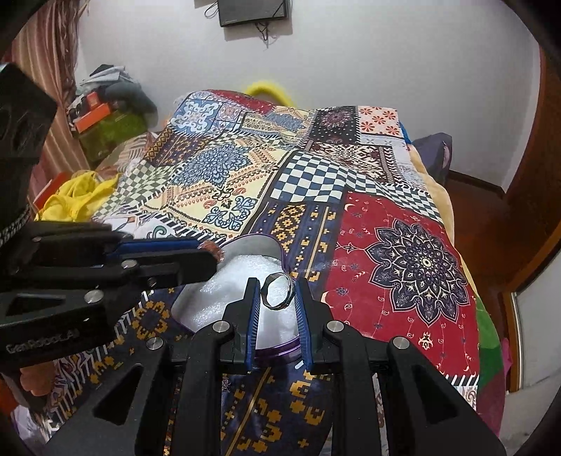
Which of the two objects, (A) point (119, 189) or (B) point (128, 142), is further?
(B) point (128, 142)

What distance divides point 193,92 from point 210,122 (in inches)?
6.64

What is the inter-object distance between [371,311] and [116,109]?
1813 millimetres

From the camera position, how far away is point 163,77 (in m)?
1.132

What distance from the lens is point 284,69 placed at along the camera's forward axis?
1030 millimetres

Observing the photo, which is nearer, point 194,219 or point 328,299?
point 328,299

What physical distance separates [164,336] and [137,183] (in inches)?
15.91

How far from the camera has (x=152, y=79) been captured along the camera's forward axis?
1145 millimetres

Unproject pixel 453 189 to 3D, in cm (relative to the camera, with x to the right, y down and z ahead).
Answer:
(133.5, -31.8, 116.7)

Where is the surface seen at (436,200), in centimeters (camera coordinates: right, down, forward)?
(30.9, -6.1, 32.3)

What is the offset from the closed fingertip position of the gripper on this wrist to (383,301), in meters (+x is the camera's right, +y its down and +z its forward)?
(0.085, 0.018, 0.018)

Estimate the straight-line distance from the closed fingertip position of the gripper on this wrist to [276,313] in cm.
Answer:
2.3

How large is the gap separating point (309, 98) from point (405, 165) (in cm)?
100.0

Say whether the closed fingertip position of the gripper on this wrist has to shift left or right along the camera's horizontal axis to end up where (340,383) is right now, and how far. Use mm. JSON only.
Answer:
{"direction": "right", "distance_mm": 19}

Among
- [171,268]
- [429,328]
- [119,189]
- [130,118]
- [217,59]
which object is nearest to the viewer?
[171,268]

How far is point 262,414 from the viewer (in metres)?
0.102

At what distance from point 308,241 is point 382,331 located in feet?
0.359

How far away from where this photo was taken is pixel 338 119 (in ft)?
1.835

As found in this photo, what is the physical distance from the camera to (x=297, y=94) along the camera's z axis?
1140mm

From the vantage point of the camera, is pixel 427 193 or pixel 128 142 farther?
pixel 128 142

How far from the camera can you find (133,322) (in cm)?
15.9

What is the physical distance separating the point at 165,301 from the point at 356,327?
164mm

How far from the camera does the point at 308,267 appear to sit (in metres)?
0.187

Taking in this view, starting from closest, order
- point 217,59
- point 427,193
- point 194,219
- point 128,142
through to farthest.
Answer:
point 194,219, point 427,193, point 128,142, point 217,59

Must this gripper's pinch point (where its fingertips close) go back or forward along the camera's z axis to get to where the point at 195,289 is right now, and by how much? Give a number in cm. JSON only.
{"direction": "forward", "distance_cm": 2.7}

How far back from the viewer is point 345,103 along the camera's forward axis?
1109 millimetres

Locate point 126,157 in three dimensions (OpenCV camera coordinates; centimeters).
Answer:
(-74.1, -37.5, 86.1)
